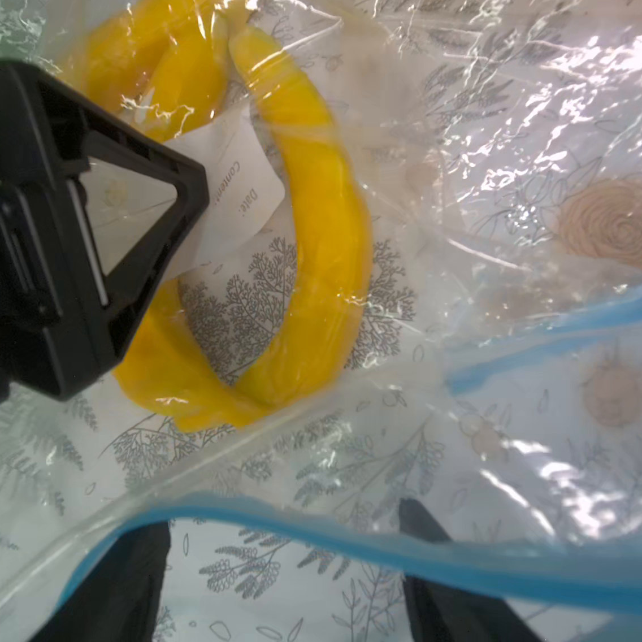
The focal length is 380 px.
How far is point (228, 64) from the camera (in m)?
0.188
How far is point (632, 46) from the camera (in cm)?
15.9
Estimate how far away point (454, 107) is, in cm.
17.3
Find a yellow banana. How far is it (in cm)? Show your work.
Position in the image: (187, 87)
Edge pixels: (159, 62), (223, 95)
Size in pixels = √((223 - 159)² + (95 - 62)²) = 72 px
Physical size ≈ 3.4 cm
Depth = focal length × physical size / size in pixels = 380 × 3.4 / 72 = 17.9 cm
